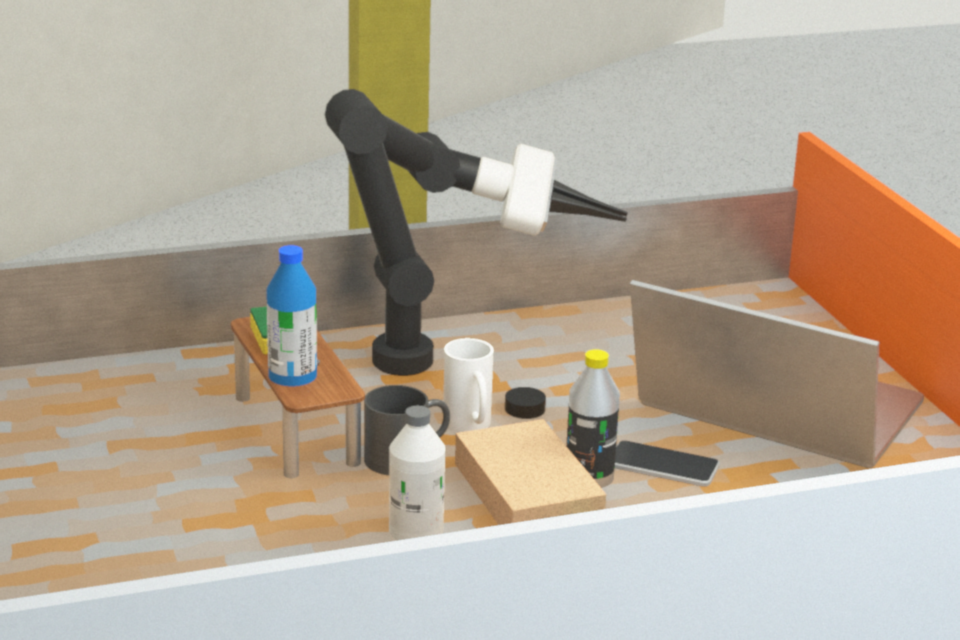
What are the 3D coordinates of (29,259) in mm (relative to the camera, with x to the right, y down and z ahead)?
(-1283, -172, 5199)

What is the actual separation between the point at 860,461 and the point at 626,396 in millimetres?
355

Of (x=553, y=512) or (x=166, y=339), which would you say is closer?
(x=553, y=512)

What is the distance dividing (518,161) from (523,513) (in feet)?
2.156

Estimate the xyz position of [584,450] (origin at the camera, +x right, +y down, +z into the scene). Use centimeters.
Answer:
(13.6, 16.9, 236.8)

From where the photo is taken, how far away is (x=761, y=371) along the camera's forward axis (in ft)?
8.031

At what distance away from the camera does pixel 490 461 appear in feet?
7.715

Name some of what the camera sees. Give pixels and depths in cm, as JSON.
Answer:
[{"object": "box", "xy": [525, 473], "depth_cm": 232.7}, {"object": "laptop", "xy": [765, 376], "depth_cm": 245.0}]

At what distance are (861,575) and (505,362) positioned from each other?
0.896 metres

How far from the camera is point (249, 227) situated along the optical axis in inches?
214.83

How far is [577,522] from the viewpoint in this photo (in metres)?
1.781

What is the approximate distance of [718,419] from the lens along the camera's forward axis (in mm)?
2548

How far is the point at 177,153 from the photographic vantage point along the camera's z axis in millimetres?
5530

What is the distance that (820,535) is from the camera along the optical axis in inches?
74.04

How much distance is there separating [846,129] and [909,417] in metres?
3.973

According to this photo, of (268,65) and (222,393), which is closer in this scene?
(222,393)

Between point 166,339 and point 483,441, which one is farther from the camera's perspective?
point 166,339

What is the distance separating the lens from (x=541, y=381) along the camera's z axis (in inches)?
104.83
